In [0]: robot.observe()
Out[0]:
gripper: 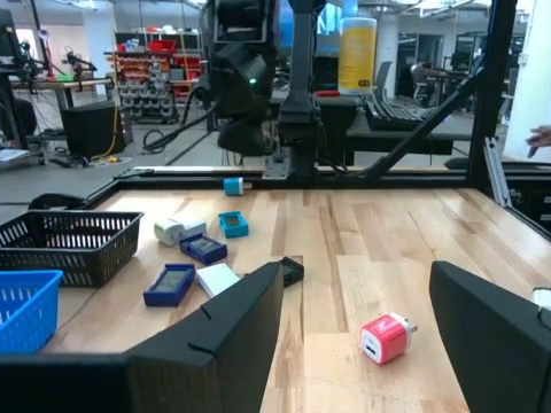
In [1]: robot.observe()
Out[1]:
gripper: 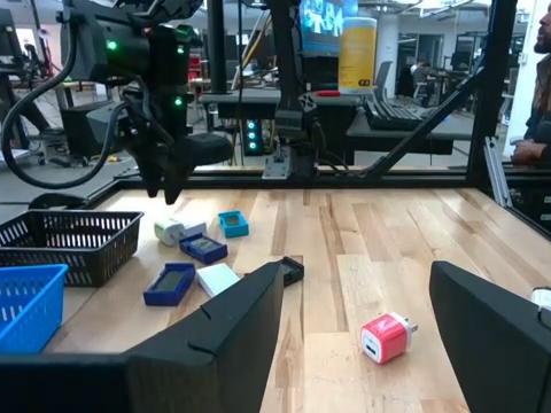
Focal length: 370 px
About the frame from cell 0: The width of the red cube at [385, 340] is 2 inches.
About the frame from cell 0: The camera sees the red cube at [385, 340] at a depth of 12 inches.
